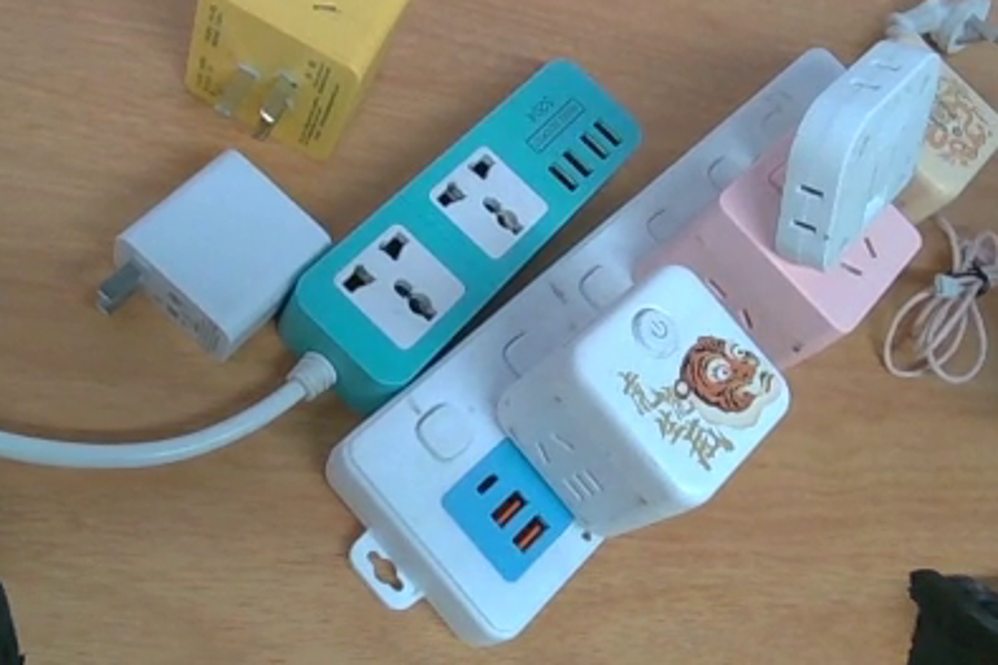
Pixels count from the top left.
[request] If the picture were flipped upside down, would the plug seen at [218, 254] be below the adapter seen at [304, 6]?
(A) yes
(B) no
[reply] (B) no
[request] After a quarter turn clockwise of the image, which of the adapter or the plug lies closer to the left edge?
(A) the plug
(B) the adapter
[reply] (A) the plug
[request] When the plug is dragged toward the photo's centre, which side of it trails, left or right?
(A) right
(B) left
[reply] (B) left
